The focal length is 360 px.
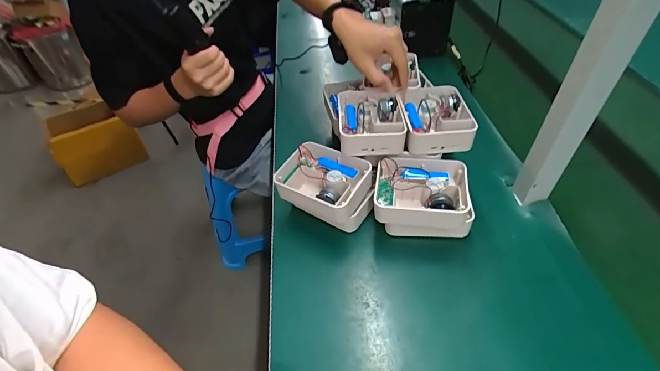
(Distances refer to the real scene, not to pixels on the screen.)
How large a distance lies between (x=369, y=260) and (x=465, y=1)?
702 millimetres

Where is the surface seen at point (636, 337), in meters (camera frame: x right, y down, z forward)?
(0.374, 0.186, 0.438)

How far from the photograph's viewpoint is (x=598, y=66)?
0.404 meters

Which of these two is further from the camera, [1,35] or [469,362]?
[1,35]

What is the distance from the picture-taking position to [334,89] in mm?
707

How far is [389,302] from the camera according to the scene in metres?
0.484

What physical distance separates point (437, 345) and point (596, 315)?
21.0cm

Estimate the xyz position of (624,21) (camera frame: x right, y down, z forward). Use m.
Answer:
(0.302, -0.167, 0.367)

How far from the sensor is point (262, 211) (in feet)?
5.076

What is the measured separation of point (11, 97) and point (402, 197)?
8.051ft

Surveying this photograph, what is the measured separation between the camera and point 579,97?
43.4 cm

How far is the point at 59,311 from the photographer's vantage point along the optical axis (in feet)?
1.117

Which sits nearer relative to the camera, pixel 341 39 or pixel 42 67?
pixel 341 39

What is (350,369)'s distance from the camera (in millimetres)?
423

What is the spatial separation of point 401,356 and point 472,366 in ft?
0.274

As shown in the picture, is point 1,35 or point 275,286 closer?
point 275,286

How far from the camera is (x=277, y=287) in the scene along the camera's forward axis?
0.516 metres

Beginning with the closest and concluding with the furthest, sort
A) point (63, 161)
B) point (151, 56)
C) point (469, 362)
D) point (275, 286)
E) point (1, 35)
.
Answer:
point (469, 362)
point (275, 286)
point (151, 56)
point (63, 161)
point (1, 35)

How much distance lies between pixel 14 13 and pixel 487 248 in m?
2.474

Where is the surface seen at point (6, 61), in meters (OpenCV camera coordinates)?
(-1.691, -0.648, 1.875)

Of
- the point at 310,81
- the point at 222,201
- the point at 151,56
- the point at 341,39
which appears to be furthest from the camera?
the point at 222,201

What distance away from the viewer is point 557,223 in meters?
0.540

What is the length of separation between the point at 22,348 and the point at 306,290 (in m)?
0.304
